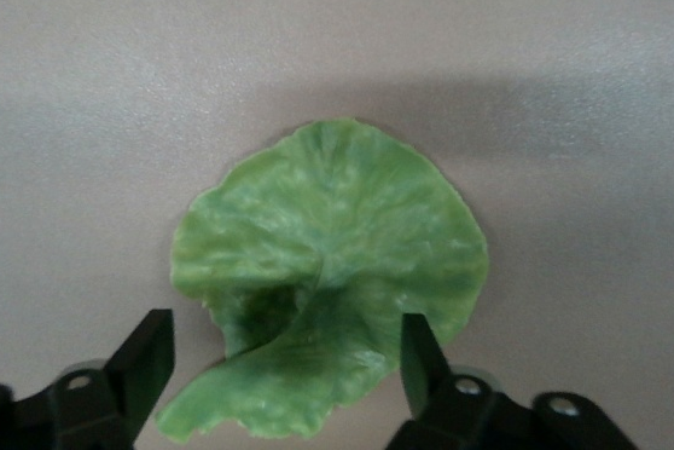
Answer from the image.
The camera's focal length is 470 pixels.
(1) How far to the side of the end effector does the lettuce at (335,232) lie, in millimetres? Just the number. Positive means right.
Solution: 17
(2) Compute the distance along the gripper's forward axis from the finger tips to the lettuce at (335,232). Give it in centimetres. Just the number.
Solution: 2.1
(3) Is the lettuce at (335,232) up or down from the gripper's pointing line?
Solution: up
